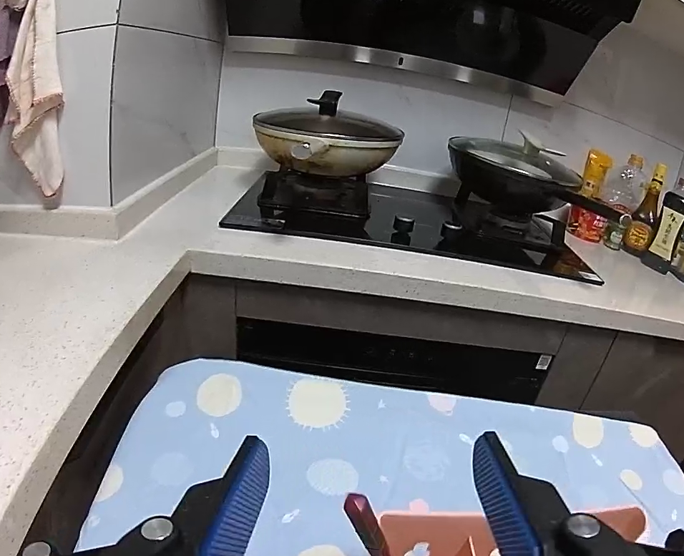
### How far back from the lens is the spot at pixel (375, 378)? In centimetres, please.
79

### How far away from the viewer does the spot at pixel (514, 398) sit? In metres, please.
0.81

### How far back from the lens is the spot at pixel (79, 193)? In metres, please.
0.64

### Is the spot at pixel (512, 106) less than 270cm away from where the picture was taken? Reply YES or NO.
YES

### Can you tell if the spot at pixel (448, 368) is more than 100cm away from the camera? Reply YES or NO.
NO

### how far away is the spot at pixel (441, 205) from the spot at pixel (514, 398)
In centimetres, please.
51

